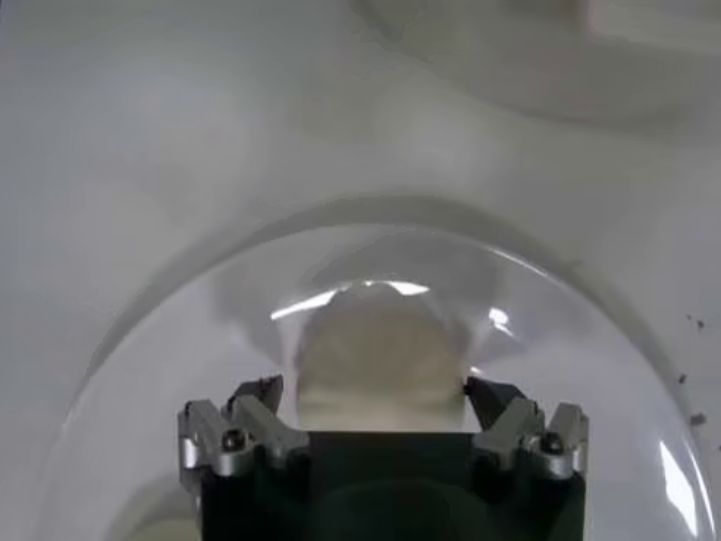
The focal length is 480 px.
Operator: Quick one: depth of the spot at x=356, y=187? Answer in inches.
Robot: That's 10.2 inches.
Operator: What depth does the camera see the spot at x=583, y=397 at? Answer in inches.
Robot: Maybe 9.6 inches.
Operator: Guess how far the spot at x=626, y=103 is from the lens. Answer in inches.
Robot: Estimated at 10.6 inches.
Operator: Can you tell if the spot at x=0, y=218 is more than 20 inches away from the camera?
Robot: No.
Operator: What's the as-the-crow-flies distance from the spot at x=356, y=187 to the spot at x=601, y=521? Answer in inches.
Robot: It comes to 8.3 inches.
Operator: Depth of the spot at x=693, y=174 from the viewer? Answer in inches.
Robot: That's 10.5 inches.
